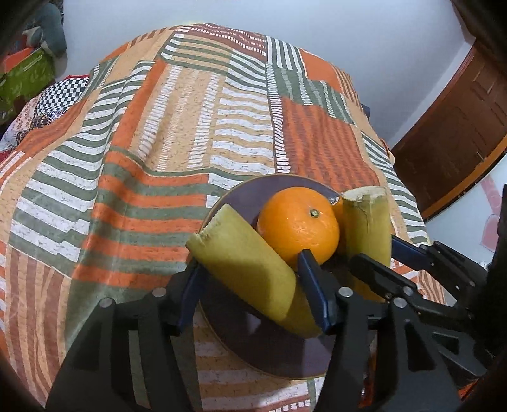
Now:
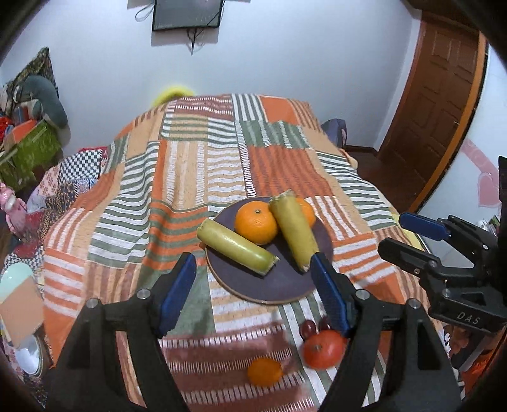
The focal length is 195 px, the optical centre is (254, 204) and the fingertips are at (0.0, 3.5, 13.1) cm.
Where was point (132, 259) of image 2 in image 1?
[59, 263]
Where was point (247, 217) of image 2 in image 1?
[292, 219]
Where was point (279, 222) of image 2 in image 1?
[351, 240]
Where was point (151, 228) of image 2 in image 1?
[97, 206]
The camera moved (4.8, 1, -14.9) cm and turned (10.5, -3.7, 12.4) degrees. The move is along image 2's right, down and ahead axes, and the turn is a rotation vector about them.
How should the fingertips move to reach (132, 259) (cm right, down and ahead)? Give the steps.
Same point in image 1: (59, 263)
Lens distortion: too large to triangulate
Depth ≈ 22.9 cm
Right of the camera ≈ -17.2 cm
Down from the camera ≈ 7.8 cm
Offset = (right, down, depth) − fingertips = (-17.2, 7.8, 22.9) − (0.0, 3.5, 13.1) = (-17.2, 4.3, 9.8) cm
Between the fingers? no
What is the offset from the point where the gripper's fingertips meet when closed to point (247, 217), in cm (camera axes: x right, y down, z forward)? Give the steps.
Same point in image 1: (292, 219)
Lens distortion: small
Corrected for the turn = (292, 219) rotated by (-10.5, 3.7, -12.4) degrees = (313, 246)
Shift in x = 313 − 247 = 66 px
Pixels from centre = 313 − 254 = 59 px
Depth = (focal length × move right − pixels from centre × move ahead) / shift = (195 × 4.8 − 59 × (-14.9)) / 66 = (936 − (-879.1)) / 66 = 1815.1 / 66 = 27.5 cm
Right of the camera = (x − centre x) × depth / focal length = (247 − 254) × 27.5 / 195 = -1.0 cm
Down from the camera = (y − centre y) × depth / focal length = (217 − 204) × 27.5 / 195 = 1.8 cm
Offset = (right, down, depth) − fingertips = (-1.0, 1.8, 27.5) − (0.0, 3.5, 13.1) = (-1.0, -1.7, 14.4) cm
Between the fingers? no
